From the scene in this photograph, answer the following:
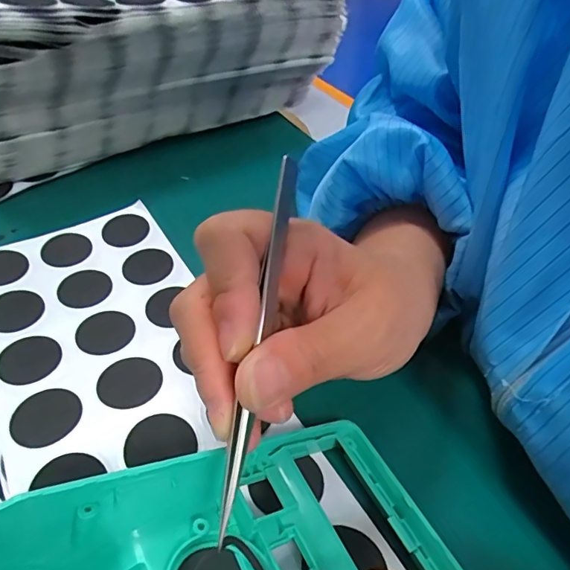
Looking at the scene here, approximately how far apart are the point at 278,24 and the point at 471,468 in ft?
1.132

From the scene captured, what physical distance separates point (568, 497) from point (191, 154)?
1.110 ft

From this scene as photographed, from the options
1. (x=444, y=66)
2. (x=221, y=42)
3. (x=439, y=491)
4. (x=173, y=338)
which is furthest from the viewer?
(x=221, y=42)

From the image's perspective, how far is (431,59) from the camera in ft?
0.861

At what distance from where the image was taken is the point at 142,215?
30.1 cm

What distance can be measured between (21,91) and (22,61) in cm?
1.9

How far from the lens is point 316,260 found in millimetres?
159

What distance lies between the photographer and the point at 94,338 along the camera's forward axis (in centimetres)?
22.6

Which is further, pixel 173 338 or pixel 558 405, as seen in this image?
pixel 173 338

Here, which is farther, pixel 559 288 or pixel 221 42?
pixel 221 42

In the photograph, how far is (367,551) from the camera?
6.55 inches

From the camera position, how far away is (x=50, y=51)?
281 mm

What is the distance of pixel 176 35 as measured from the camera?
0.330 meters

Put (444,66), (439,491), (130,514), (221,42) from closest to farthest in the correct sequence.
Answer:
(130,514), (439,491), (444,66), (221,42)

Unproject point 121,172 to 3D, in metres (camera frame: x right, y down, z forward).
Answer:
(-0.131, -0.089, 0.362)

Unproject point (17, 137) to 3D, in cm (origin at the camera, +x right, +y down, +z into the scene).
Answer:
(-18.4, -10.1, 30.7)

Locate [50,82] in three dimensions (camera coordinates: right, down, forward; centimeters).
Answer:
(-15.3, -13.1, 29.3)

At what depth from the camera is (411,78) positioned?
26.6cm

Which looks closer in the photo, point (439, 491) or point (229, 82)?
point (439, 491)

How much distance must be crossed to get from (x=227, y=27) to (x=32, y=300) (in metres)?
0.247

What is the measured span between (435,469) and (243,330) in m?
0.117

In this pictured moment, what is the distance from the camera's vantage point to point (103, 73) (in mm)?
309

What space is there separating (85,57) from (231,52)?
0.114 meters
